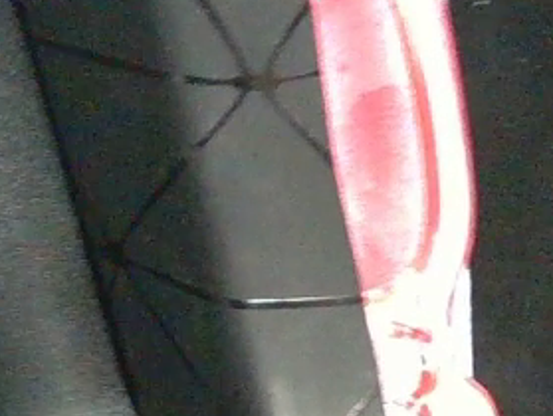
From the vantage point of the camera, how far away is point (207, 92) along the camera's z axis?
89 mm

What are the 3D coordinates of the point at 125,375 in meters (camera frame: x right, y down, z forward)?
(-0.023, 0.025, 0.114)

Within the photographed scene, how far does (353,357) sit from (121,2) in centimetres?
5.2

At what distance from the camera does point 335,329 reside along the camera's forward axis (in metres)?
0.10

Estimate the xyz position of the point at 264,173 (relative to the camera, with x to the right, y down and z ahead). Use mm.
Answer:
(-1, -4, 93)

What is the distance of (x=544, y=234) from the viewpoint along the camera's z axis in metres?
0.16

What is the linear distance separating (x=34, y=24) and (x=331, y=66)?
3.7 cm

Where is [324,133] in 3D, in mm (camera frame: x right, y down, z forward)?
(6, -9, 97)

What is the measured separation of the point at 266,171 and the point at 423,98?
0.03m

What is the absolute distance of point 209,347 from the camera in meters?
0.10

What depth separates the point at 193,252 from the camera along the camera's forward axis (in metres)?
0.09

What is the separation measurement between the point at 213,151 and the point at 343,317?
0.093 ft

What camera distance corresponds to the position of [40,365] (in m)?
0.10

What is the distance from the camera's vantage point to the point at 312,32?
0.10 m

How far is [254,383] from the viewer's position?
9.6 cm

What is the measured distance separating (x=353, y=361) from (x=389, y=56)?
40 mm

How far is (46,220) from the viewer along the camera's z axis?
0.343ft
